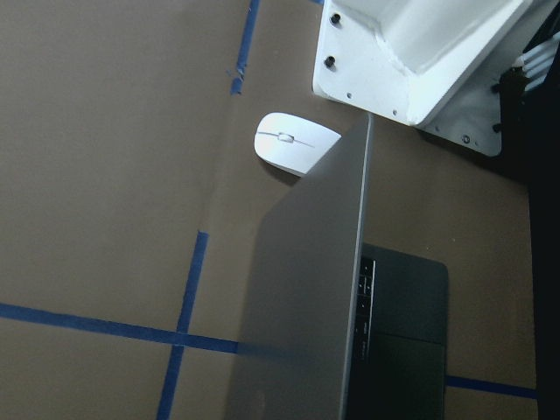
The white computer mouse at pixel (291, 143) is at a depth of 393 millimetres.
